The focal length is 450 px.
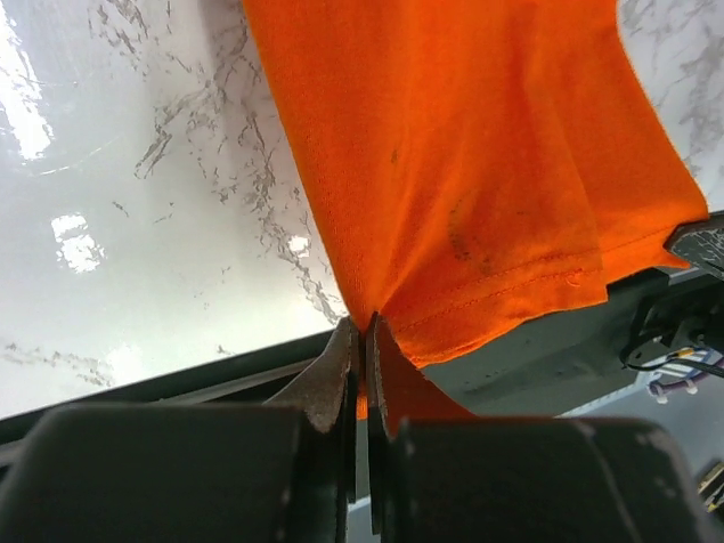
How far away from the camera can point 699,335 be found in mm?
364

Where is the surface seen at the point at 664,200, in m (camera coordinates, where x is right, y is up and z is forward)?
(0.120, 0.028, 0.174)

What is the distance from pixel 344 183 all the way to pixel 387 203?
0.016 metres

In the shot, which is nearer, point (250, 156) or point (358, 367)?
point (358, 367)

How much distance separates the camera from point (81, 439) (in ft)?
0.107

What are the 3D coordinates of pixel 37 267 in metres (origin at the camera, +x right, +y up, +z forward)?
(-0.114, 0.001, 0.156)

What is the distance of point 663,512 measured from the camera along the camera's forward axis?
0.029m

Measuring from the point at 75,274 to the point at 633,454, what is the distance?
18.0 cm

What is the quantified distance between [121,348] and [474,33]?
0.185 m

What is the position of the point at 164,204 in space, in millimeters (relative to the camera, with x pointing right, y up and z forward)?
(-72, 24, 163)

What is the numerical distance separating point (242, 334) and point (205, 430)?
0.584 ft

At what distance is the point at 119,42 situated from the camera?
13.4cm

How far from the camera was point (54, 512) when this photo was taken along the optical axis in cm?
3.0

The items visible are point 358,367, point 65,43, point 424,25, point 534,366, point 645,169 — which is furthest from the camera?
point 534,366

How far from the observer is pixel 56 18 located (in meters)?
0.126

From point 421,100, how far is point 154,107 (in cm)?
8.9

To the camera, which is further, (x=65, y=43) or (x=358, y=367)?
(x=65, y=43)

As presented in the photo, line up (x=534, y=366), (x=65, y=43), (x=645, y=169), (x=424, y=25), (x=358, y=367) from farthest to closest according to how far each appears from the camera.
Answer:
(x=534, y=366)
(x=645, y=169)
(x=424, y=25)
(x=65, y=43)
(x=358, y=367)

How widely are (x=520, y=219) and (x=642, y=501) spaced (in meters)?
0.141

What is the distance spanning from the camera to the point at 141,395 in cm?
20.0

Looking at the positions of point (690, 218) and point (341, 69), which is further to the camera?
point (690, 218)

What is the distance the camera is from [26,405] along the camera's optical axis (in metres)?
0.180

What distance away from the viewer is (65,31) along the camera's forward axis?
0.421 feet
